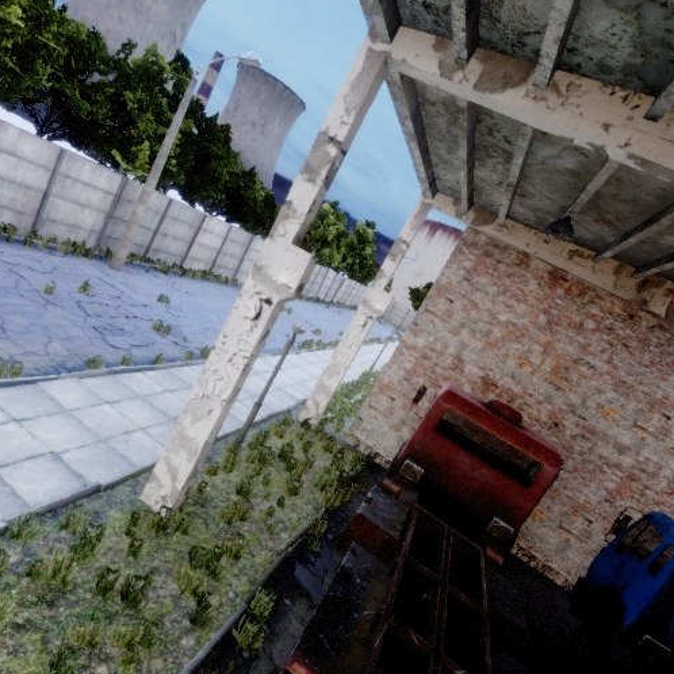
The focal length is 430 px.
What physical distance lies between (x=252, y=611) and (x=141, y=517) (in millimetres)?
2266

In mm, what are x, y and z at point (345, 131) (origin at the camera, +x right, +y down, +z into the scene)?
(109, -2777, 6017)

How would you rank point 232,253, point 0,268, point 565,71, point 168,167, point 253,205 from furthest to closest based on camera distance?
point 253,205 > point 232,253 > point 168,167 > point 0,268 > point 565,71

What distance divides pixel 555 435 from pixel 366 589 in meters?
8.93

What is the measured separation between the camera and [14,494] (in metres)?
5.92

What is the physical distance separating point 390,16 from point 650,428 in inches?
464

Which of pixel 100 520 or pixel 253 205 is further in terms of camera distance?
pixel 253 205

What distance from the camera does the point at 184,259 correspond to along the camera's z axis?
25491mm

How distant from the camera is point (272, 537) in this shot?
7858 mm

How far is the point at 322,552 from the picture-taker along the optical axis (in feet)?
26.6

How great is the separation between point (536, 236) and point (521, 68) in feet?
23.4

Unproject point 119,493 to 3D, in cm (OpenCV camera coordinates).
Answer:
(-358, 258, 695)

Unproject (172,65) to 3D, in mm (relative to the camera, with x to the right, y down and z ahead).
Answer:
(-8416, -13767, 22460)

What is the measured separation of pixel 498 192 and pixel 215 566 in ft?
31.8

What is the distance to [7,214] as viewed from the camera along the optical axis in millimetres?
15736

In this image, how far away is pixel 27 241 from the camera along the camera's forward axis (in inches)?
625

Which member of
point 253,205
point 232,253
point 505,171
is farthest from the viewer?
point 253,205

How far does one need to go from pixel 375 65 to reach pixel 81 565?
25.0ft

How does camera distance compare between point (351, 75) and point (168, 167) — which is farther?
point (168, 167)

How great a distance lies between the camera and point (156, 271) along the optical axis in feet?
74.5

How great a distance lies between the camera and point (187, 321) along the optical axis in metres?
17.4

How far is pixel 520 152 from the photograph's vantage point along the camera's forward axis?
7.16 metres

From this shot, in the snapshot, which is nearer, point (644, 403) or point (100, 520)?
point (100, 520)
